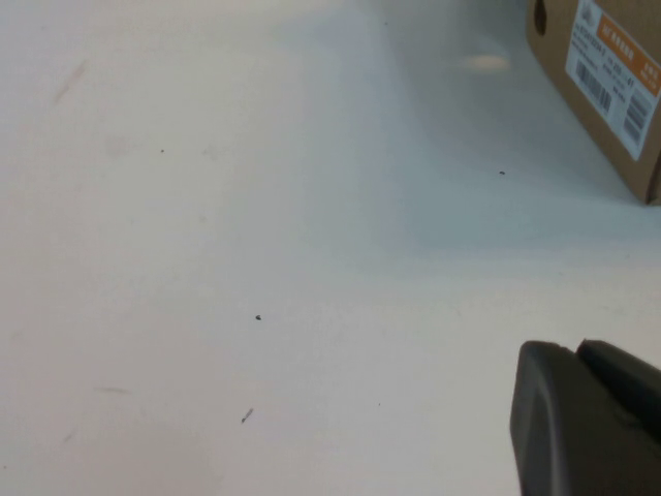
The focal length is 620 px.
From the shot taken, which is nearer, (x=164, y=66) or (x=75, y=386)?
(x=75, y=386)

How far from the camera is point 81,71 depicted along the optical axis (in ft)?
1.556

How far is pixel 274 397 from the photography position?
0.256 metres

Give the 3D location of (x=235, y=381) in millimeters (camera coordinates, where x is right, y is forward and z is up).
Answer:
(-38, 262, -50)

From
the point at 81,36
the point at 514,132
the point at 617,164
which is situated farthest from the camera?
the point at 81,36

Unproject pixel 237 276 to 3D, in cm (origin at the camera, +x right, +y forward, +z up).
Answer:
(-4.4, 30.8, -0.7)

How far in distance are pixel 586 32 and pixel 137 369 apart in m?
0.309

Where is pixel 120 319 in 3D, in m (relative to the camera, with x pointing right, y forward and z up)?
(-0.095, 0.291, -0.027)

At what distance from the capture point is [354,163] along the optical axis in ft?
1.234

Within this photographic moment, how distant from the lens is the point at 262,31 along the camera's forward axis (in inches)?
20.43

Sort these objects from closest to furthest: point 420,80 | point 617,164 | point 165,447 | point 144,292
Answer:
point 165,447
point 144,292
point 617,164
point 420,80

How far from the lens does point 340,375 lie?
26.3 cm

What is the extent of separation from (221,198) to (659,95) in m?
0.232

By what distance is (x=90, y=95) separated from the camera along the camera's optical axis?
0.448m

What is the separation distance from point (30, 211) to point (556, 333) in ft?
0.927

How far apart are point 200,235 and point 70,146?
0.430 ft

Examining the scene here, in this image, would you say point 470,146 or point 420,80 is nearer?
point 470,146

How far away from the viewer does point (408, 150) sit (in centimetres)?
38.4

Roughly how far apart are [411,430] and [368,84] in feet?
0.922

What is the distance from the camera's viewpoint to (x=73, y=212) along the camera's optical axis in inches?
13.79

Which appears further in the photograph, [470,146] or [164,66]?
[164,66]

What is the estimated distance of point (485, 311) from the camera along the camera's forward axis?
0.286 metres

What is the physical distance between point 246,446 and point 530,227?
0.184 m
